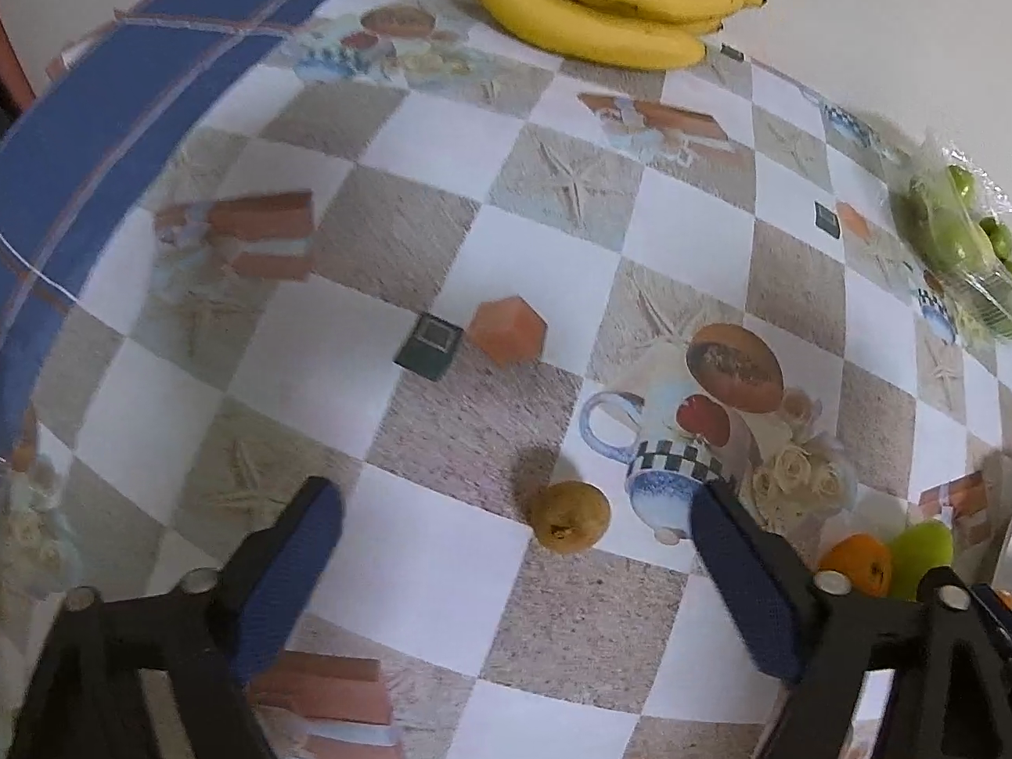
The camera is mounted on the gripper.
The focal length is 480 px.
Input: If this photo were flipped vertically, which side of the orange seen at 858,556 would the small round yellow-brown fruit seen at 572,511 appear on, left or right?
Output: left
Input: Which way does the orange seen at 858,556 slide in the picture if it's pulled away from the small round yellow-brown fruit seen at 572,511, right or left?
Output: right
